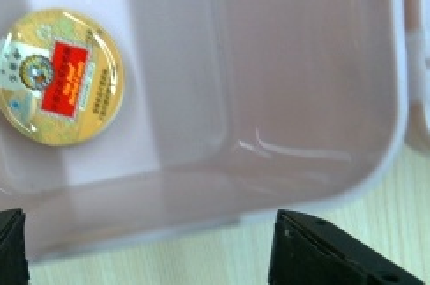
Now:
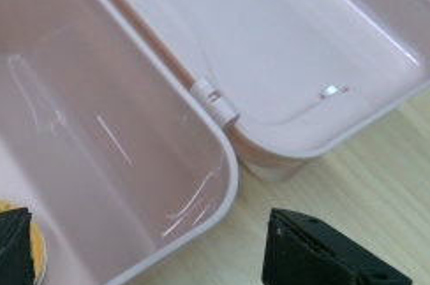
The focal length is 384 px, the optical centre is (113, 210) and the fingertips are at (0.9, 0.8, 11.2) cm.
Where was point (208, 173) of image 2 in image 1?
[342, 152]
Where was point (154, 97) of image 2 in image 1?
[351, 13]
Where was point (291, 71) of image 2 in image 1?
out of view
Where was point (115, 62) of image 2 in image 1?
out of view
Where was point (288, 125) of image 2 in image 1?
out of view
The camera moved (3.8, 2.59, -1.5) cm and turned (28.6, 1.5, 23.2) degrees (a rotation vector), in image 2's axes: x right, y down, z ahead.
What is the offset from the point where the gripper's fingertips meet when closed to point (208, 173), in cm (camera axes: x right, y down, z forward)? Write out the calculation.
Match in image 1: (342, 152)
Lens distortion: small
Corrected for the turn = (342, 152) rotated by (-28.6, -1.5, -23.2) degrees = (325, 258)
Shift in x = 325 - 208 = 117 px
Pixels from centre = 325 - 113 = 212 px
Depth = (focal length * move right - pixels from centre * move ahead) / shift = (384 * 3.8 - 212 * (-1.5)) / 117 = (1459.2 - (-318)) / 117 = 1777.2 / 117 = 15.2 cm
Right of the camera = (x - centre x) * depth / focal length = (208 - 113) * 15.2 / 384 = 3.8 cm
Down from the camera = (y - centre y) * depth / focal length = (173 - 210) * 15.2 / 384 = -1.5 cm
From the fingertips = (right, down, depth) - fingertips = (3.8, -1.5, 15.2) - (0.9, 0.8, 11.2) = (2.9, -2.3, 4.0) cm
Between the fingers? no
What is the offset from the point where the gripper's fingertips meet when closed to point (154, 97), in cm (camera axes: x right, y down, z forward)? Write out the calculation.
Match in image 1: (351, 13)
Lens distortion: small
Corrected for the turn = (351, 13) rotated by (-28.6, -1.5, -23.2) degrees = (257, 155)
Shift in x = 257 - 154 = 103 px
Pixels from centre = 257 - 113 = 144 px
Depth = (focal length * move right - pixels from centre * move ahead) / shift = (384 * 3.8 - 144 * (-1.5)) / 103 = (1459.2 - (-216)) / 103 = 1675.2 / 103 = 16.3 cm
Right of the camera = (x - centre x) * depth / focal length = (154 - 113) * 16.3 / 384 = 1.7 cm
Down from the camera = (y - centre y) * depth / focal length = (97 - 210) * 16.3 / 384 = -4.8 cm
From the fingertips = (right, down, depth) - fingertips = (1.7, -4.8, 16.3) - (0.9, 0.8, 11.2) = (0.8, -5.6, 5.1) cm
Between the fingers? no
